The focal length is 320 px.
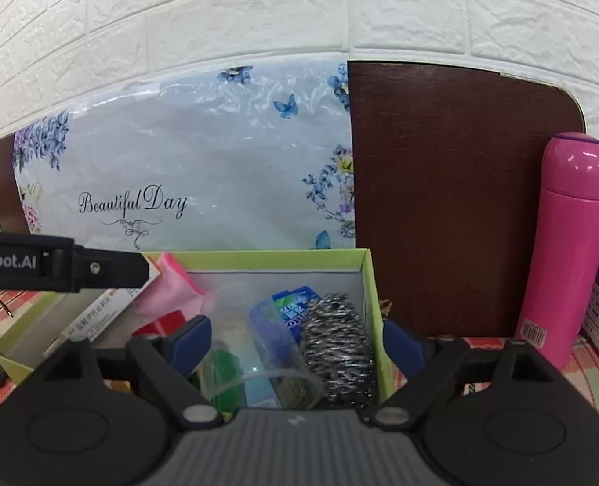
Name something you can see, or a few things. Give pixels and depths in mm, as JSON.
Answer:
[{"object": "steel wool scourer", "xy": [337, 347], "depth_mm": 168}]

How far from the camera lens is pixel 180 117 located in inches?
10.46

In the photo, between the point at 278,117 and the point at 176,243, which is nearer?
the point at 278,117

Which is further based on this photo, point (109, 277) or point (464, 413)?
point (109, 277)

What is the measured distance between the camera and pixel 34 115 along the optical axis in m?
0.33

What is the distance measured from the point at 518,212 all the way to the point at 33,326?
1.375 feet

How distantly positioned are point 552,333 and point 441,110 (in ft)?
0.66

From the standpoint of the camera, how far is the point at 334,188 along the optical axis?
26.2 cm

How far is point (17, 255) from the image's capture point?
78mm

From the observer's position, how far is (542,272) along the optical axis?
20.5 centimetres

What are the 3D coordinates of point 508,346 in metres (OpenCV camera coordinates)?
(0.062, 0.031, 0.080)

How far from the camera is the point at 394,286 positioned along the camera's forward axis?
28.4cm

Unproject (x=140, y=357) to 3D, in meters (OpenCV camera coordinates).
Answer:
(-0.042, 0.030, 0.076)

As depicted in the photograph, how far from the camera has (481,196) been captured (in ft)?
0.77

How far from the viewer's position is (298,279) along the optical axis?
0.27 metres

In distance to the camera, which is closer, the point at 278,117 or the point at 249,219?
the point at 278,117

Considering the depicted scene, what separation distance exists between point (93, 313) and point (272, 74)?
226 millimetres
